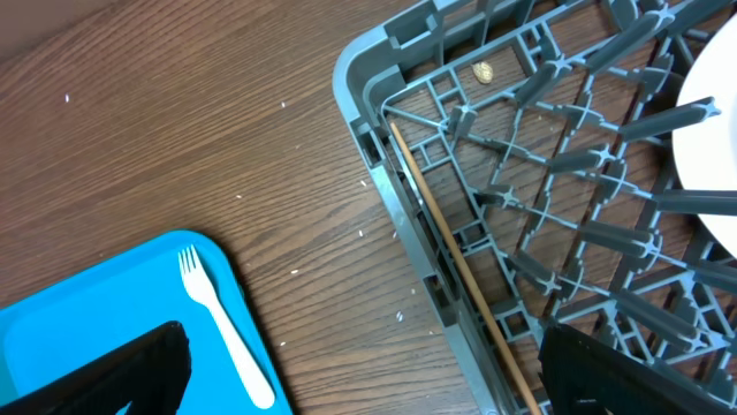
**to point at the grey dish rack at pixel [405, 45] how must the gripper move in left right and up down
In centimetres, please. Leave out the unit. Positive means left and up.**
-2.3, 6.6

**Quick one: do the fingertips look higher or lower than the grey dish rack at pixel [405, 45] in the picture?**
lower

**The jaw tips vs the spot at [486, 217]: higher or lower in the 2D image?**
lower

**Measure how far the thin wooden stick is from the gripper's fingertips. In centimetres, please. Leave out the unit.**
23.8

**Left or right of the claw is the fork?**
left

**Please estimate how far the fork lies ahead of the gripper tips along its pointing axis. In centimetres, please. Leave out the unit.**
20.0

